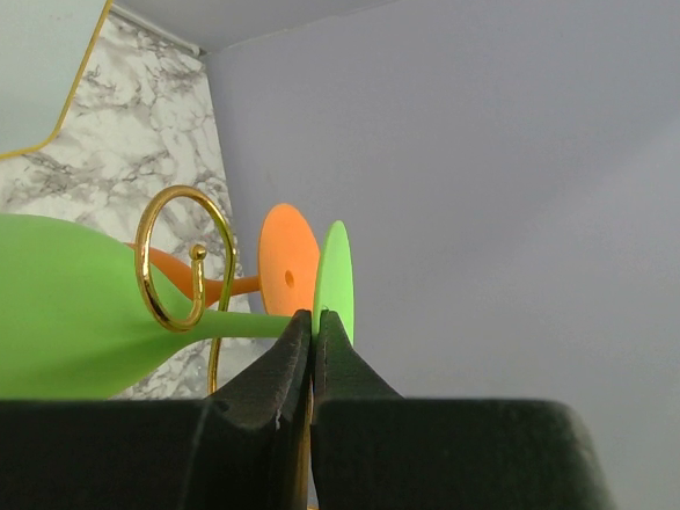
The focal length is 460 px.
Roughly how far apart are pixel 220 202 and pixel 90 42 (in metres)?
0.446

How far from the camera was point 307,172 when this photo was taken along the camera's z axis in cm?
88.1

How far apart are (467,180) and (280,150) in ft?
1.175

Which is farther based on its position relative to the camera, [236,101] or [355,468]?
[236,101]

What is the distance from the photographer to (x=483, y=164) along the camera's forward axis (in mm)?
788

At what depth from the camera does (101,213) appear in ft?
1.847

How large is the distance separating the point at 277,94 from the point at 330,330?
83.1cm

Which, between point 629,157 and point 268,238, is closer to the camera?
point 268,238

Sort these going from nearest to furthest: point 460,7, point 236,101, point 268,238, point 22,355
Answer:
1. point 22,355
2. point 268,238
3. point 460,7
4. point 236,101

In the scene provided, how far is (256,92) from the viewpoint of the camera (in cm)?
88.5

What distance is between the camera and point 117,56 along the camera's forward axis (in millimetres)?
632

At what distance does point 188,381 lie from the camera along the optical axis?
2.232 feet

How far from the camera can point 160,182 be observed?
685mm

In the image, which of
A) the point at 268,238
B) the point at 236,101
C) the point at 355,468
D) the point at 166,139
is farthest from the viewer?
the point at 236,101

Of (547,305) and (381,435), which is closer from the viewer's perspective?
(381,435)

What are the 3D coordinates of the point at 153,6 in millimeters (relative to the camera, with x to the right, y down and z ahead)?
(-283, -377, 687)

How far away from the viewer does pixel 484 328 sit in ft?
2.707

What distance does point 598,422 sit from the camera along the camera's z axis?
79.4 centimetres

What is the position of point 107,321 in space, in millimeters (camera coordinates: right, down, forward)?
(-78, 22, 151)

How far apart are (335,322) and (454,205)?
2.364 ft

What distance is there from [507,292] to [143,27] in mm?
740

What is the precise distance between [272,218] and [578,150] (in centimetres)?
69.2

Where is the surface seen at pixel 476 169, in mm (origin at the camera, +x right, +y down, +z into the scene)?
(238, -148, 792)
